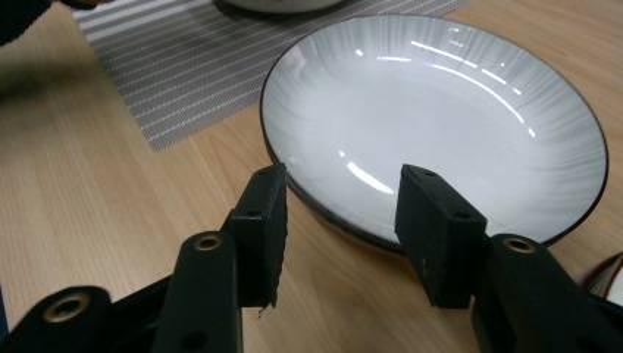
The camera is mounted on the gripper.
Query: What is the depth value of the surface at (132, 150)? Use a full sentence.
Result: The surface at (132, 150) appears at a camera distance of 203 mm.
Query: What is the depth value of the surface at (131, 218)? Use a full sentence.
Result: The surface at (131, 218) appears at a camera distance of 175 mm.
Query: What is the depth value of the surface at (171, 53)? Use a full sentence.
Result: The surface at (171, 53) appears at a camera distance of 261 mm.
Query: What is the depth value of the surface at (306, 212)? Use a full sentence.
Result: The surface at (306, 212) appears at a camera distance of 179 mm.
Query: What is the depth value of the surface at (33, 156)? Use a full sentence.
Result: The surface at (33, 156) appears at a camera distance of 199 mm.
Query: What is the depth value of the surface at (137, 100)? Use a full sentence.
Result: The surface at (137, 100) appears at a camera distance of 229 mm.
